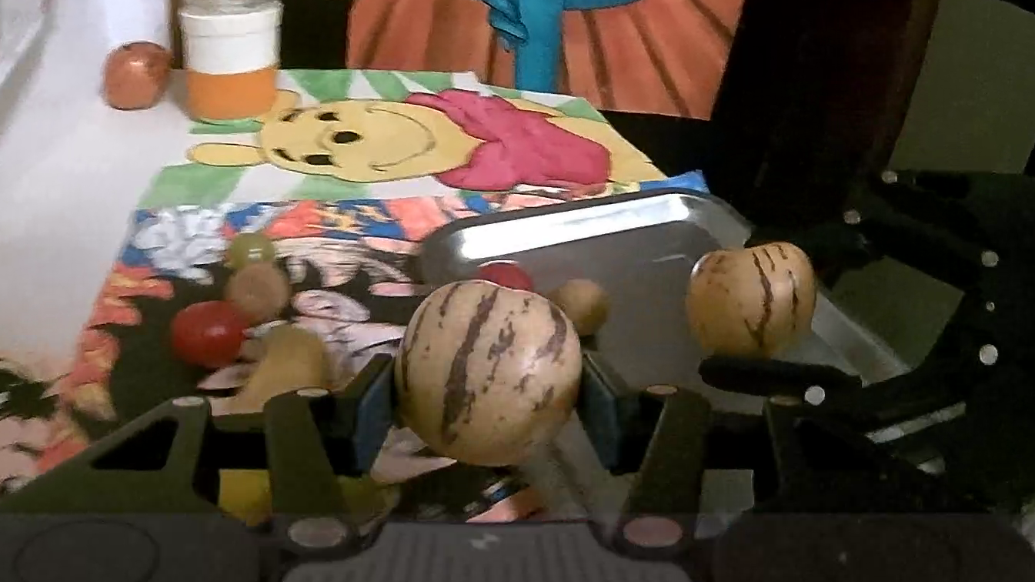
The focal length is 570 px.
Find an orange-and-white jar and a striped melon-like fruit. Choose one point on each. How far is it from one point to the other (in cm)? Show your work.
Orange-and-white jar: at (230, 22), depth ≈ 38.5 cm
Striped melon-like fruit: at (490, 359), depth ≈ 13.2 cm
Gap in the image plane ≈ 27.0 cm
Depth gap = 38.5 - 13.2 = 25.3 cm
Distance = √(gap in the image plane² + depth gap²) = √(27.0² + 25.3²) = 37.0 cm
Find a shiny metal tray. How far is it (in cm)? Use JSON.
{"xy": [640, 245], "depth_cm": 33.0}
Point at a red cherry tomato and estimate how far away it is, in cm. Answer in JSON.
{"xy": [208, 332], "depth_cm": 20.5}
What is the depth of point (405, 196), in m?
0.356
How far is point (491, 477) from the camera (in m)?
0.194
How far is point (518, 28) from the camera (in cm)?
76.3
